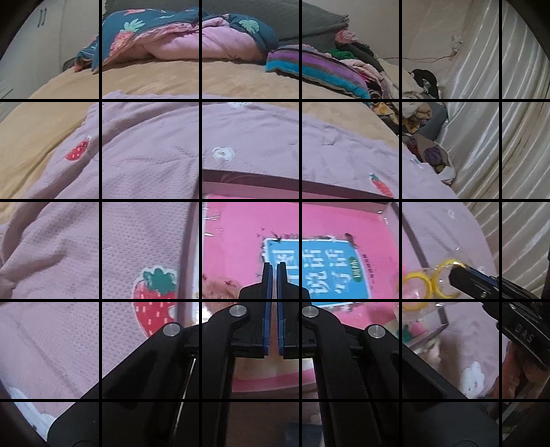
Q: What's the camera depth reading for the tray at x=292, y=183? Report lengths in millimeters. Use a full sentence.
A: From the lens, the tray at x=292, y=183 is about 269 mm away.
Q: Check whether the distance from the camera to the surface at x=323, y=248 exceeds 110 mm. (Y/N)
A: Y
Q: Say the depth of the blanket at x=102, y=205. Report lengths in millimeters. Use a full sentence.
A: Looking through the camera, the blanket at x=102, y=205 is about 182 mm away.
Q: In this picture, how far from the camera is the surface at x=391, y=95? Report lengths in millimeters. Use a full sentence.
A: From the lens, the surface at x=391, y=95 is about 1243 mm away.
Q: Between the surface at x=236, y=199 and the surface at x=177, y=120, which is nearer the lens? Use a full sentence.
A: The nearer to the camera, of the surface at x=177, y=120 and the surface at x=236, y=199, is the surface at x=236, y=199.
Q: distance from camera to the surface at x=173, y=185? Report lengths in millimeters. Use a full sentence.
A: The distance from the camera to the surface at x=173, y=185 is 237 mm.
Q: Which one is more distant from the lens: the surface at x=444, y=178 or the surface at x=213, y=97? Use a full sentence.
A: Comparing the surface at x=444, y=178 with the surface at x=213, y=97, the object at greater depth is the surface at x=444, y=178.
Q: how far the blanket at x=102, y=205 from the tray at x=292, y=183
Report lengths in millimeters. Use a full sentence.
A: The vector from the blanket at x=102, y=205 to the tray at x=292, y=183 has a length of 236 mm.
